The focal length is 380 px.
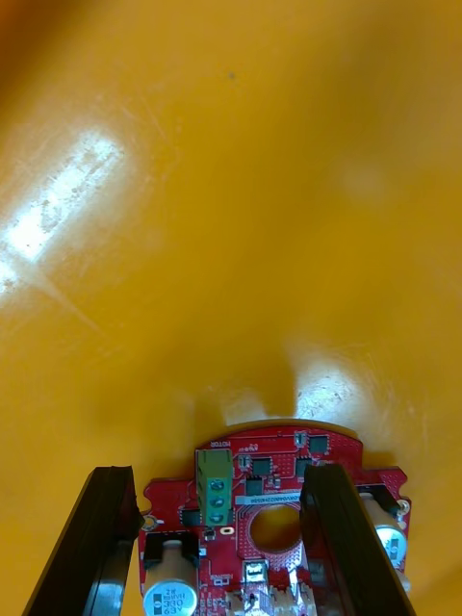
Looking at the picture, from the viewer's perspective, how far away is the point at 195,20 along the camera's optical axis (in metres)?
0.083

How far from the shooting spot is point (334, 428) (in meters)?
0.122

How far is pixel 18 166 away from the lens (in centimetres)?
9.0

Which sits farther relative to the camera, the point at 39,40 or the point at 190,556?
the point at 190,556

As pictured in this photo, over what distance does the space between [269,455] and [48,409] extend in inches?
2.73

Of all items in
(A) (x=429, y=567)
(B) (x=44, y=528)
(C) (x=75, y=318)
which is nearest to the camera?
(C) (x=75, y=318)

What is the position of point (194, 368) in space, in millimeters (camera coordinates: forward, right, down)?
(111, -8, 20)

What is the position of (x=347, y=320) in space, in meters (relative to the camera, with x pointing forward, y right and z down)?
(0.109, 0.036, 0.006)

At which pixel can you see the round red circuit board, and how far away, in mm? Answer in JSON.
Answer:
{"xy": [278, 463], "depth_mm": 120}

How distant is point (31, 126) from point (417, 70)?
9.2 centimetres

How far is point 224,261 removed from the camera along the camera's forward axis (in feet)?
0.331

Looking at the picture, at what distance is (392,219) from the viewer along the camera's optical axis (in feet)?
0.330

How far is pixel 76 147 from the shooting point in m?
0.089

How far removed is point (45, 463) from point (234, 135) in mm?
112

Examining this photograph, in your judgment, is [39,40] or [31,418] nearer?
[39,40]

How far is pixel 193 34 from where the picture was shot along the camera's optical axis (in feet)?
0.274

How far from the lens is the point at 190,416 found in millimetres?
116

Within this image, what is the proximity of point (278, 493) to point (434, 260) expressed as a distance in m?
0.086
